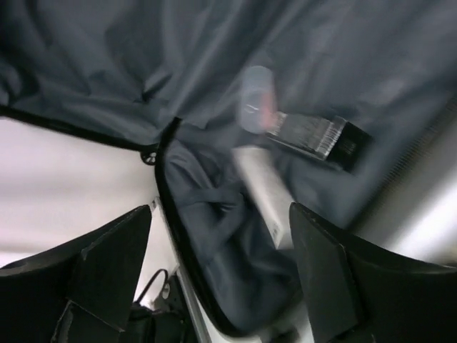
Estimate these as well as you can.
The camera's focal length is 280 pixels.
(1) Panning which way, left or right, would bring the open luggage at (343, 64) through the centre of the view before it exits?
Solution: Right
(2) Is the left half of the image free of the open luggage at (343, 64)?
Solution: Yes
